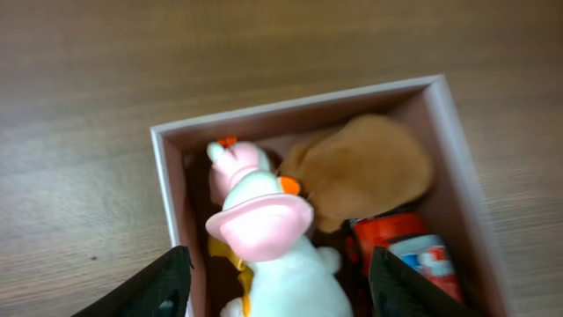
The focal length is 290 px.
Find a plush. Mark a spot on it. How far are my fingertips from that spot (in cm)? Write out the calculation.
Where the fingertips would meet: at (279, 260), depth: about 9.5 cm
Plush: at (361, 167), depth: about 18.6 cm
Ahead = object depth - fingertip depth = 18.6 - 9.5 = 9.1 cm
Right of the fingertips: about 5.2 cm
Down from the fingertips: about -2.8 cm
Total distance = sqrt(ahead^2 + right^2 + down^2) = sqrt(9.1^2 + 5.2^2 + (-2.8)^2) = 10.8 cm
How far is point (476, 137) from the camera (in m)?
0.29
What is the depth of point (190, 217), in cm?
22.1
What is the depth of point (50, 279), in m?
0.23
